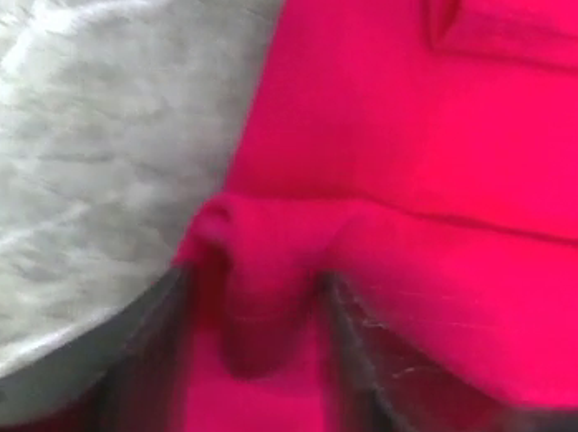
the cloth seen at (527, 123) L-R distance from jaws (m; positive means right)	+0.072
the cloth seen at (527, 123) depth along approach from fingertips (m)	0.047
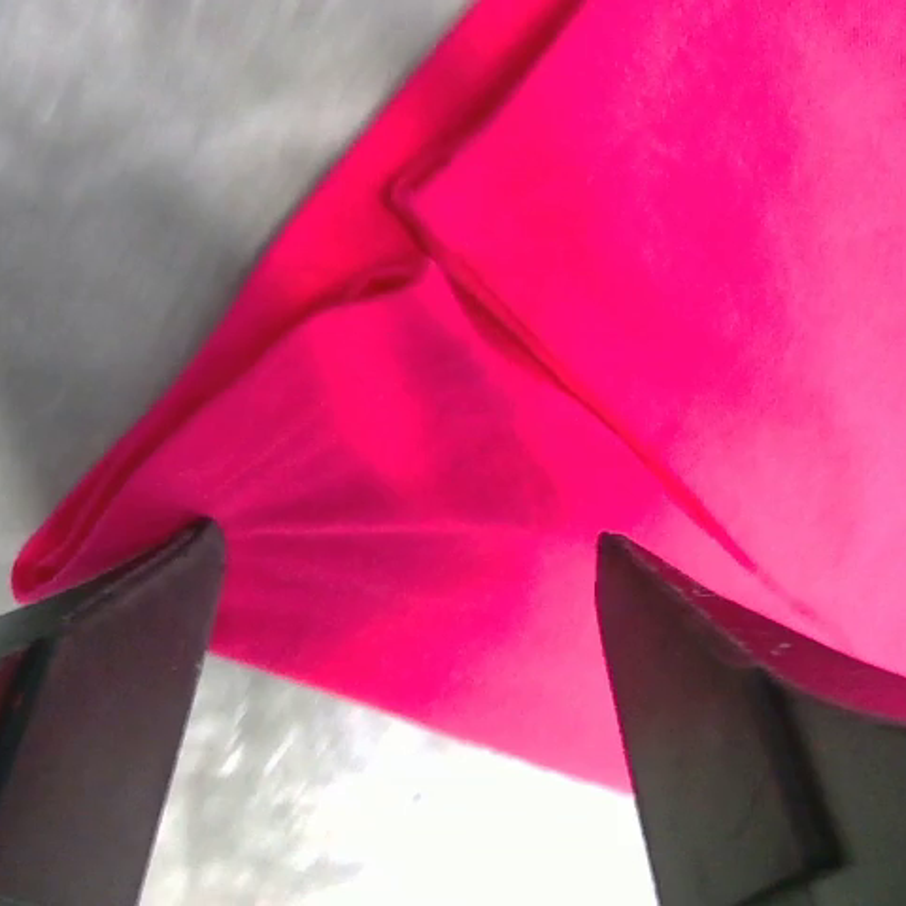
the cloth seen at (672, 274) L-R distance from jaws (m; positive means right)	+0.055
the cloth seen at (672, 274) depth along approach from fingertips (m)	0.047
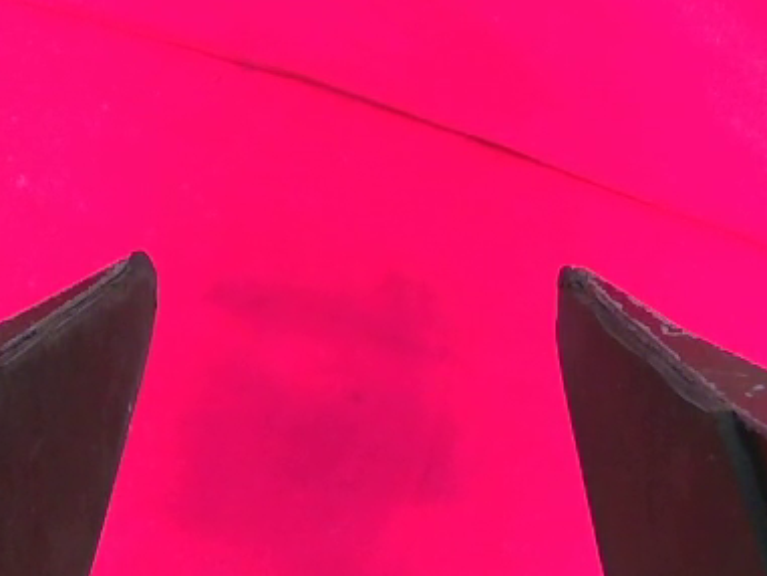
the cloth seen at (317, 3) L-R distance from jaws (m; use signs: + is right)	-0.018
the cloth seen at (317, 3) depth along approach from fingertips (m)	0.130
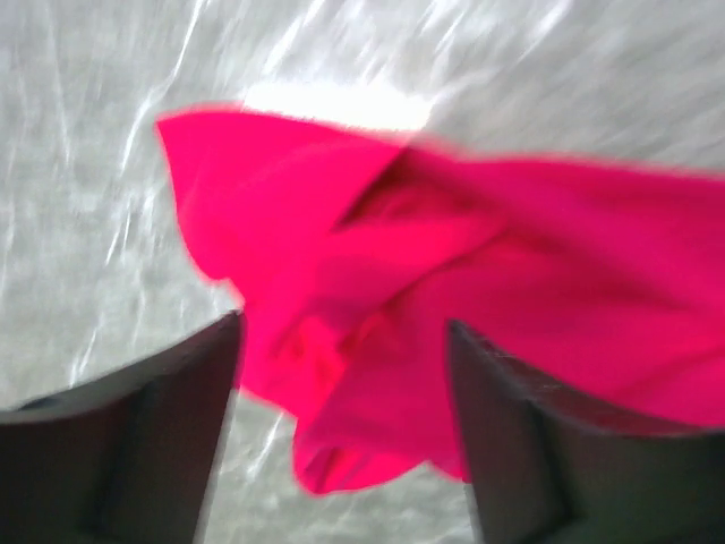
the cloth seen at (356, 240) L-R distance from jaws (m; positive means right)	+0.003
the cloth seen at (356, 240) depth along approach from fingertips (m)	0.044
